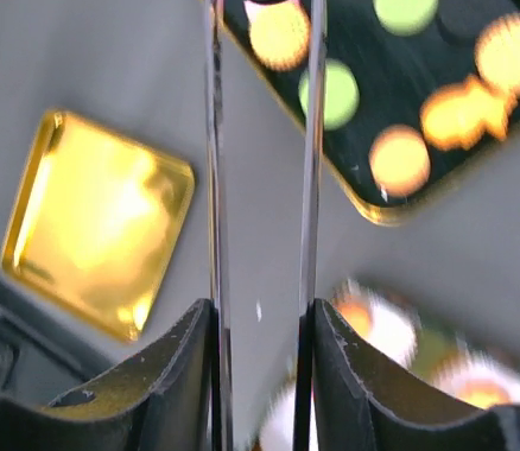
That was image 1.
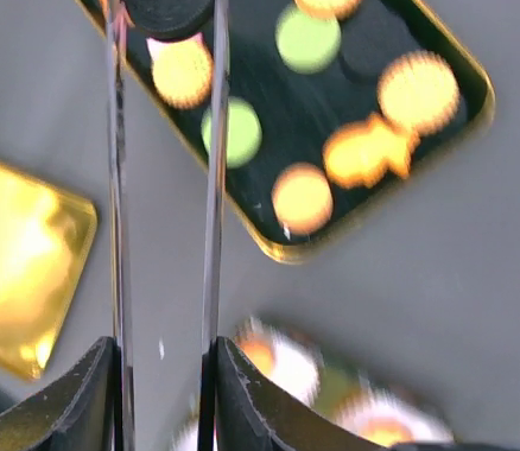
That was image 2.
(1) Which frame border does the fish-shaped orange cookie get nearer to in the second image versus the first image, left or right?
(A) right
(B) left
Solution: B
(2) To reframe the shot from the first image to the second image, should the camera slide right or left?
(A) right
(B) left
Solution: A
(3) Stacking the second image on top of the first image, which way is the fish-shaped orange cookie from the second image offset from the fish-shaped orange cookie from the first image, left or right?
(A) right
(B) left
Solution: B
